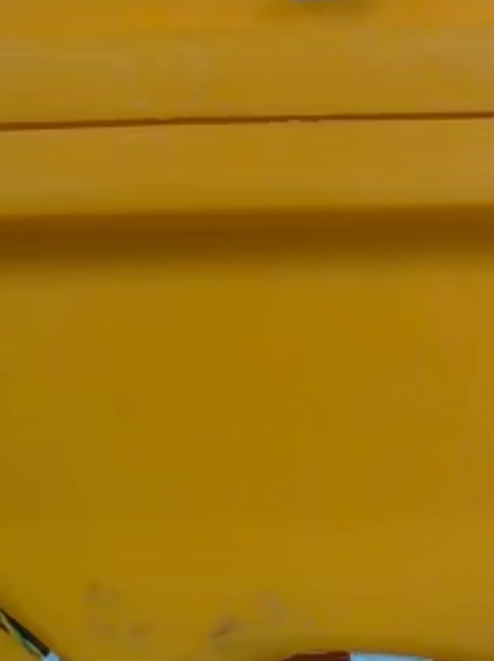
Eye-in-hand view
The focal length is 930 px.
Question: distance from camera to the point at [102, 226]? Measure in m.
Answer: Maybe 0.237m.

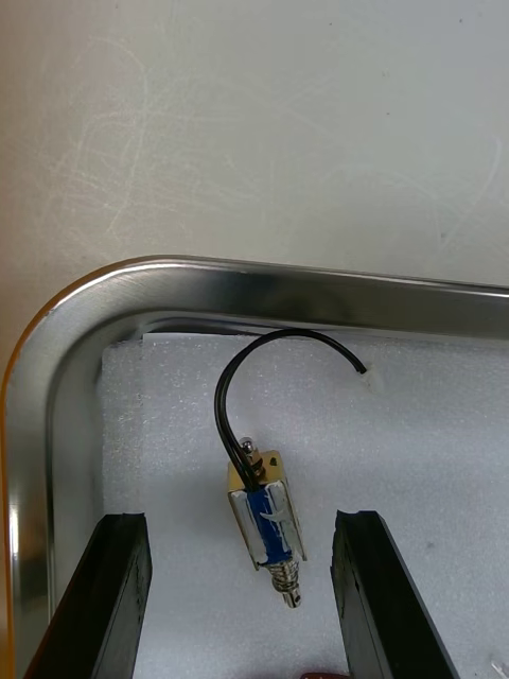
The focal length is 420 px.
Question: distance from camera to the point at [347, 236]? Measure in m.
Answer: Maybe 0.117m.

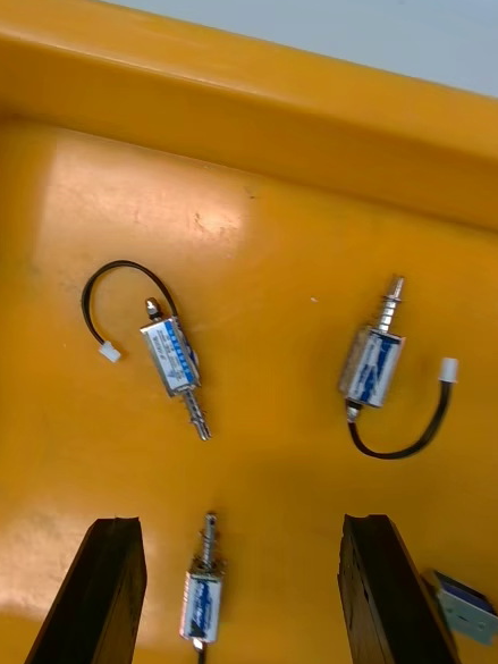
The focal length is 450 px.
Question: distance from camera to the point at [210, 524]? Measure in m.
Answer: Maybe 0.191m.

